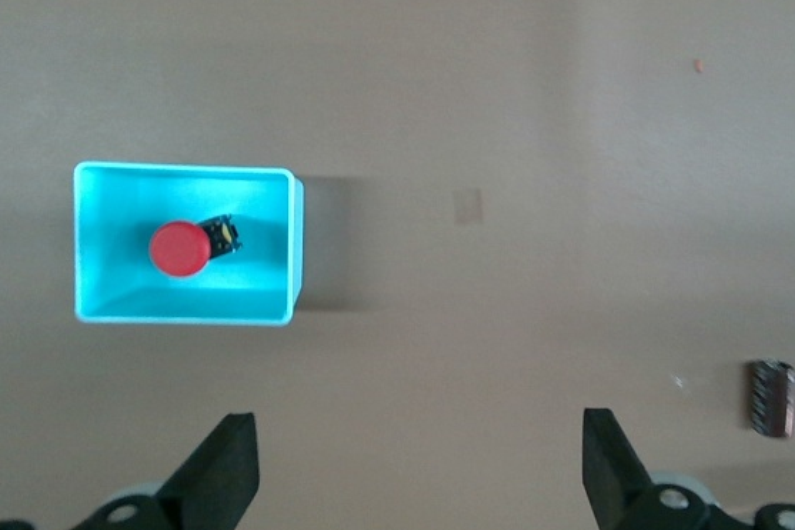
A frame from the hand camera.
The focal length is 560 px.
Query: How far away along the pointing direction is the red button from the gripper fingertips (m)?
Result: 0.202
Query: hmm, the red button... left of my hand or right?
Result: left
